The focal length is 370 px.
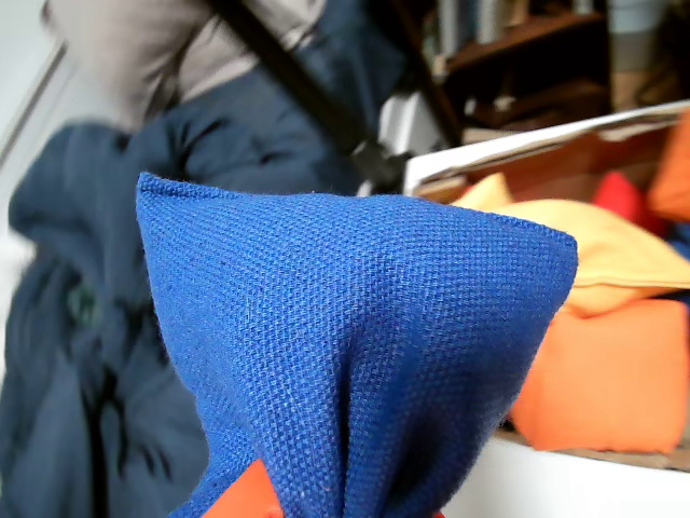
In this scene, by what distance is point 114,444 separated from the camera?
1.576ft

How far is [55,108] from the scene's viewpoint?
703mm

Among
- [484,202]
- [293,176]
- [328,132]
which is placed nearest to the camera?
[484,202]

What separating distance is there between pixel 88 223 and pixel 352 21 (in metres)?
0.57

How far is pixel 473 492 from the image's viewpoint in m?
0.23

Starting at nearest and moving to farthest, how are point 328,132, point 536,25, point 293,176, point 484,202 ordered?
point 484,202 < point 328,132 < point 293,176 < point 536,25

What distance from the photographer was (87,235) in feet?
2.03

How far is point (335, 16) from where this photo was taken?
2.278 ft

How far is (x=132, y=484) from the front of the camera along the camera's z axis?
1.417ft

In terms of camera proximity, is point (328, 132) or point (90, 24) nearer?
point (328, 132)

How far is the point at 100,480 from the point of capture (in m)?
0.47

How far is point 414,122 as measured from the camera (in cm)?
75.0

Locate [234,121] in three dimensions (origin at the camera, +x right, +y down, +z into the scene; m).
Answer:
(-0.180, -0.239, 0.623)

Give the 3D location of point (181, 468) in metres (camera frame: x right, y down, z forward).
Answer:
(-0.170, 0.215, 0.396)

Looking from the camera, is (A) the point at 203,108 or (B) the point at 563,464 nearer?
(B) the point at 563,464

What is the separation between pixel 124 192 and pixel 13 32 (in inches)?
17.49

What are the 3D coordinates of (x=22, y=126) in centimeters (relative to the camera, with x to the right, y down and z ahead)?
(-59.2, -25.6, 68.1)

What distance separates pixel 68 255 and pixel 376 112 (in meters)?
0.59

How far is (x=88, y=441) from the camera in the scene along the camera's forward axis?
0.49 meters

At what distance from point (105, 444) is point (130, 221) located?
0.31 metres

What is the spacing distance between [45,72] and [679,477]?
99.3 cm

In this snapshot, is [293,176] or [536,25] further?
[536,25]

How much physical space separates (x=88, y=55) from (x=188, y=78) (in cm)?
17.0
